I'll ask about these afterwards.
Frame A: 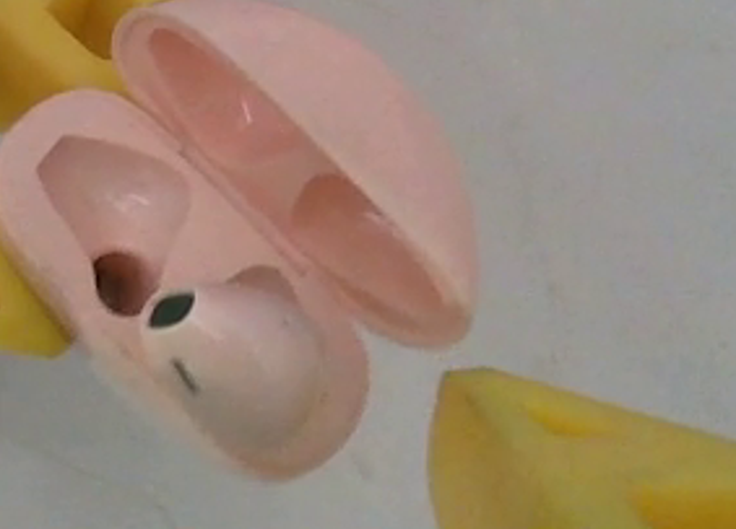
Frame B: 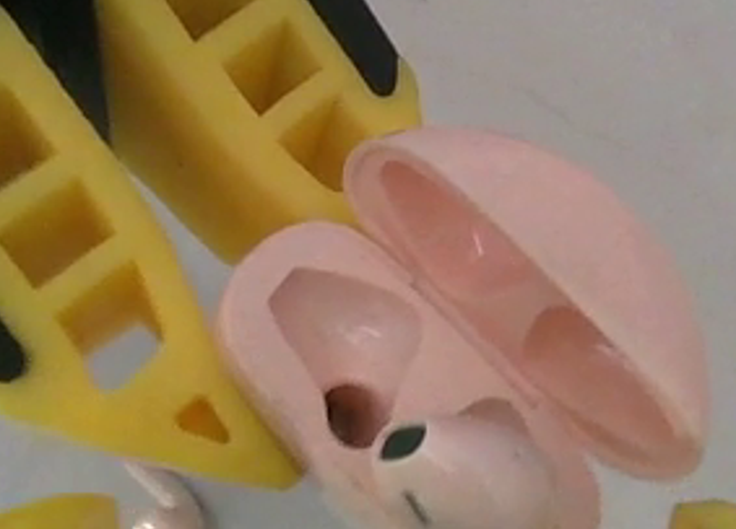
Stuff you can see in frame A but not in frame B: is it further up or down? down
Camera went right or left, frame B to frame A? right
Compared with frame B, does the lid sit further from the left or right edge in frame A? right
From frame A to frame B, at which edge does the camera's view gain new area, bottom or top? top
